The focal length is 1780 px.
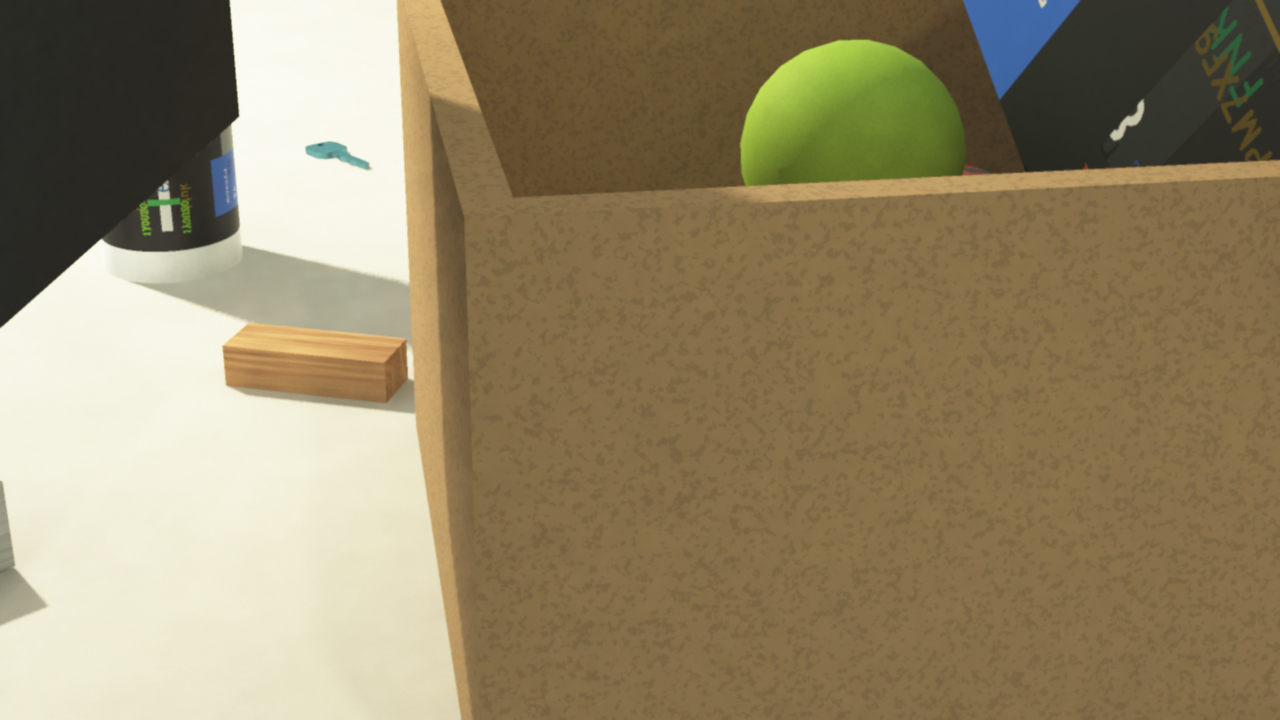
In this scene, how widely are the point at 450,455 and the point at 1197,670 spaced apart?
0.649 ft

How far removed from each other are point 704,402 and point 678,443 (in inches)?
0.44

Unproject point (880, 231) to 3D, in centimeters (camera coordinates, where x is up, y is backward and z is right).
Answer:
(2.8, -38.5, 5.2)

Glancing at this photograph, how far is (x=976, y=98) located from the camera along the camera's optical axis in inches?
25.41

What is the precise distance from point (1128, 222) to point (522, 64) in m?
0.271

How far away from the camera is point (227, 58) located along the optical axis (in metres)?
0.515

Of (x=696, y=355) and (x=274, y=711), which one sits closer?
(x=696, y=355)

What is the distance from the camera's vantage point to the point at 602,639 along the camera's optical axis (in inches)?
16.28

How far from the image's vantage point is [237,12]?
1.309 meters

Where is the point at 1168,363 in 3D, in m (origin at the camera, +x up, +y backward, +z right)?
(-0.001, -0.411, 0.122)

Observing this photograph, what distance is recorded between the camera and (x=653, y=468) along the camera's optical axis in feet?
1.306

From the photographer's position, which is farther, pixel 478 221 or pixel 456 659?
pixel 456 659

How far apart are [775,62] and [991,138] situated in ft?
0.290

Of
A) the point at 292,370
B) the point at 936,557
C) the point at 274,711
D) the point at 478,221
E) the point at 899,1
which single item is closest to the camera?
the point at 478,221

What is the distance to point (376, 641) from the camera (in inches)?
20.96

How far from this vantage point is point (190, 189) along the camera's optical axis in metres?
0.790

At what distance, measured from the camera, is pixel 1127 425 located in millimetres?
416
